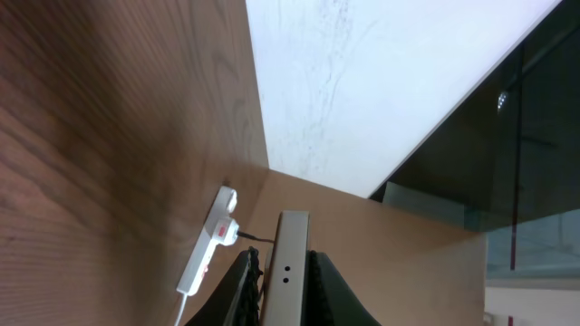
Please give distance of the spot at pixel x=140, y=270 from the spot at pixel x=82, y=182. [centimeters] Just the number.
18.9
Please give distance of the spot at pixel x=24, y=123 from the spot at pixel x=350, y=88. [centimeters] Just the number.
45.0
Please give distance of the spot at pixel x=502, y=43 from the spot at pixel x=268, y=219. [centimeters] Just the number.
81.1
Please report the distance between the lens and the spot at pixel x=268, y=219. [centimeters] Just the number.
100.9
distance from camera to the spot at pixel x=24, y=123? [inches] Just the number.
7.0
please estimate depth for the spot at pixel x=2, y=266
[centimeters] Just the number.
19.4
